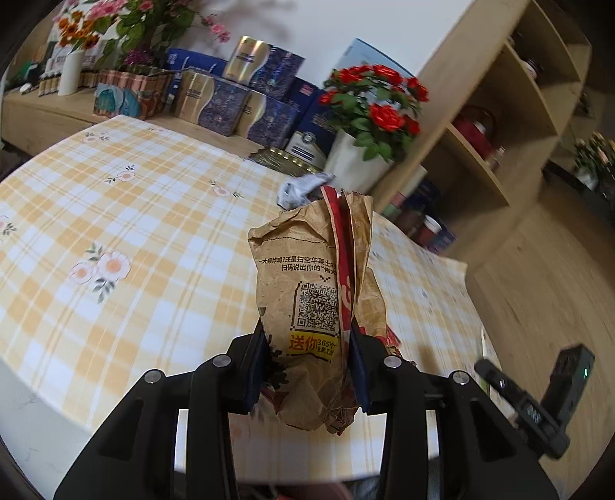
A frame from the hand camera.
- How far is the point at (113, 240) from me, looking through this camera (inches)? Format: JSON
- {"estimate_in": 7.9}
- Find the depth of the point at (262, 270). Measure in inches. Format: JSON
- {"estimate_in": 4.3}
- How far does the point at (201, 279) lie from the point of view of this shot (inches)? Format: JSON
- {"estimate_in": 9.4}
- Report the point-to-point distance between the point at (218, 90) and the point at (262, 270). Measure in inches. Format: JSON
- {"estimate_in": 27.6}
- Is the gap between the camera and the point at (338, 354) smaller than 6 inches? Format: JSON
- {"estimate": true}
